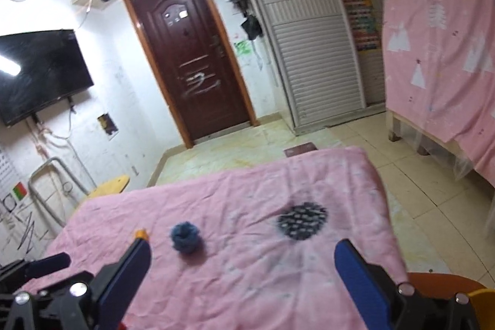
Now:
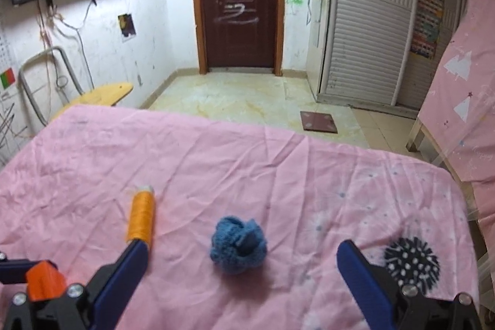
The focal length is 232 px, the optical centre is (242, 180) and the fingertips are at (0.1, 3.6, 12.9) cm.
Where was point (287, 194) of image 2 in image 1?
[215, 208]
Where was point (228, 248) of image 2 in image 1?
[176, 237]
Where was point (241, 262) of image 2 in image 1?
[184, 242]
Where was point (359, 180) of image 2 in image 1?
[264, 183]
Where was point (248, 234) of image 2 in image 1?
[183, 228]
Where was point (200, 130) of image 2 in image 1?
[168, 191]
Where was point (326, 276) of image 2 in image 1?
[237, 241]
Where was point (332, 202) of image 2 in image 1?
[243, 202]
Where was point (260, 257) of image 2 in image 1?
[194, 239]
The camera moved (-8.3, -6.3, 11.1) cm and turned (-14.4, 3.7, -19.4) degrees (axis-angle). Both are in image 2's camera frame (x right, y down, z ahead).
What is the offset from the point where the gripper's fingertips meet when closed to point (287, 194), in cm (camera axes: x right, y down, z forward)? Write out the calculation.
Match in image 1: (215, 208)
Lens distortion: small
With the camera's turn undone = (215, 208) rotated by (14.4, -3.7, 19.4) degrees = (202, 137)
Parallax in x = 202 - 287 = -85 px
Pixels from centre = 202 - 242 = -40 px
Depth = (focal length × move right - pixels from centre × move ahead) / parallax = (232 × (-8.3) - (-40) × 11.1) / (-85) = (-1925.6 - (-444)) / (-85) = -1481.6 / (-85) = 17.4 cm
Right of the camera = (x - centre x) × depth / focal length = (287 - 242) × 17.4 / 232 = 3.4 cm
Down from the camera = (y - centre y) × depth / focal length = (194 - 180) × 17.4 / 232 = 1.0 cm
Offset = (right, down, depth) - fingertips = (3.4, 1.0, 17.4) - (0.1, 3.6, 12.9) = (3.3, -2.6, 4.5) cm
Would the fingertips close on that exact spot? no
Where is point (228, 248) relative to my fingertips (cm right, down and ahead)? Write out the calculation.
Match in image 1: (176, 237)
Lens distortion: small
With the camera's turn undone = (176, 237) rotated by (14.4, -3.7, 19.4) degrees = (155, 152)
Parallax in y = 152 - 248 = -96 px
Pixels from centre = 152 - 180 = -28 px
Depth = (focal length × move down - pixels from centre × move ahead) / parallax = (232 × (-6.3) - (-28) × 11.1) / (-96) = (-1461.6 - (-310.8)) / (-96) = -1150.8 / (-96) = 12.0 cm
Right of the camera = (x - centre x) × depth / focal length = (228 - 242) × 12.0 / 232 = -0.7 cm
Down from the camera = (y - centre y) × depth / focal length = (248 - 180) × 12.0 / 232 = 3.5 cm
Offset = (right, down, depth) - fingertips = (-0.7, 3.5, 12.0) - (0.1, 3.6, 12.9) = (-0.8, -0.1, -0.9) cm
Would the fingertips close on that exact spot? yes
